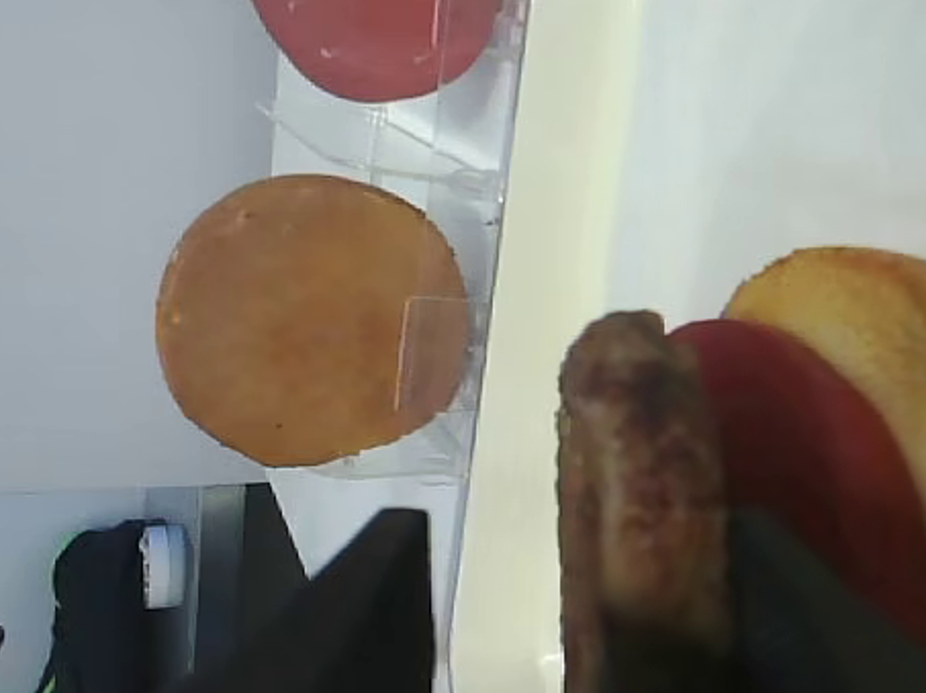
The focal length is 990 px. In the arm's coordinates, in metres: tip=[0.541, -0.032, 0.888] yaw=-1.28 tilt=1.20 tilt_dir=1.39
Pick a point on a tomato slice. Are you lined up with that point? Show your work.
Tomato slice: at (800, 465)
Going straight down, the gripper lands at: (825, 544)
Offset right in the image ≈ -0.003 m
Offset up in the image ≈ 0.010 m
Image right, in the arm's axes = (cos(yaw), sin(yaw)) = (cos(-1.28), sin(-1.28)) = (0.287, -0.958)
Image up, in the arm's axes = (-sin(yaw), cos(yaw)) = (0.958, 0.287)
Move = offset right * image right + offset up * image up = -0.003 * (0.287, -0.958) + 0.010 * (0.958, 0.287) = (0.009, 0.006) m
Target = tip + move = (0.541, -0.032) + (0.009, 0.006) = (0.550, -0.026) m
Distance to move = sqrt(0.009^2 + 0.006^2) = 0.011 m
Lined up (within 0.02 m)? 0.011 < 0.02, so yes
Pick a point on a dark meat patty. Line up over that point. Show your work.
Dark meat patty: at (636, 571)
Going straight down, the gripper lands at: (825, 544)
Offset right in the image ≈ 0.016 m (as if seen from straight overhead; perspective puts the point's pixel left of the landing spot)
Offset up in the image ≈ 0.000 m
Image right, in the arm's axes = (cos(yaw), sin(yaw)) = (cos(-1.28), sin(-1.28)) = (0.287, -0.958)
Image up, in the arm's axes = (-sin(yaw), cos(yaw)) = (0.958, 0.287)
Move = offset right * image right + offset up * image up = 0.016 * (0.287, -0.958) + 0.000 * (0.958, 0.287) = (0.005, -0.015) m
Target = tip + move = (0.541, -0.032) + (0.005, -0.015) = (0.546, -0.047) m
Distance to move = sqrt(0.005^2 + (-0.015)^2) = 0.016 m
Lined up before moving (within 0.02 m)? 0.016 < 0.02, so yes
